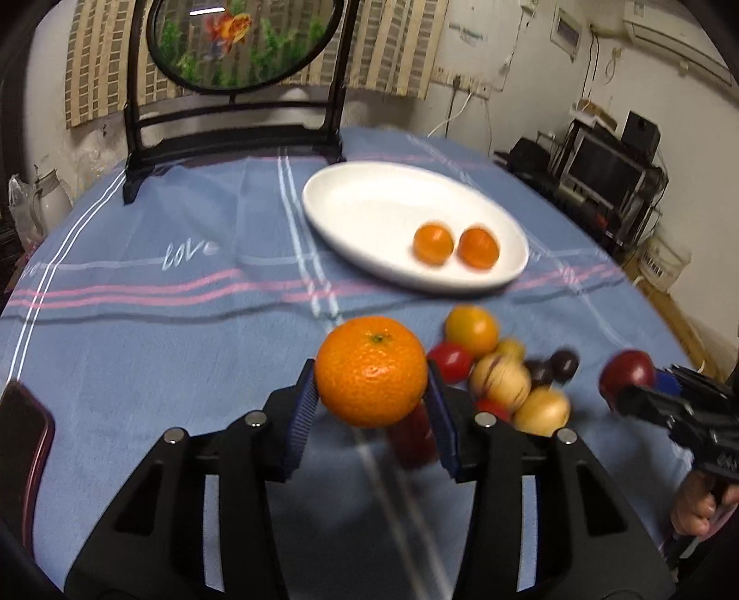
The estimated width of the orange at (370,363) is 4.2 centimetres.
In the depth comparison of the white oval plate and the orange at (370,363), the closer one is the orange.
Going straight from the orange at (370,363) to the white oval plate at (368,209) covers 25.9 centimetres.
